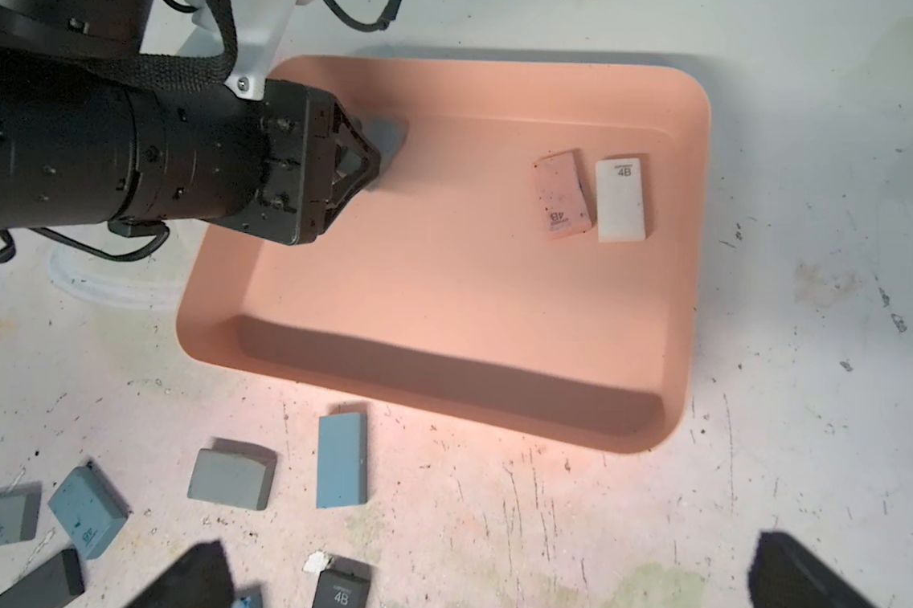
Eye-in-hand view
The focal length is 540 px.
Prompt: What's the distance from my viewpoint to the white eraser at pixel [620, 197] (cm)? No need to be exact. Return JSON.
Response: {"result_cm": 31}

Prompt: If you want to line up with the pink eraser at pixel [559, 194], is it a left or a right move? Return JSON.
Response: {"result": "right"}

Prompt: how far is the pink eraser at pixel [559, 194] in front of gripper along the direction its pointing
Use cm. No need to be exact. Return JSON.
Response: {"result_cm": 24}

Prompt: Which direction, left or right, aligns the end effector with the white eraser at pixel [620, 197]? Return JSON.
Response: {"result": "right"}

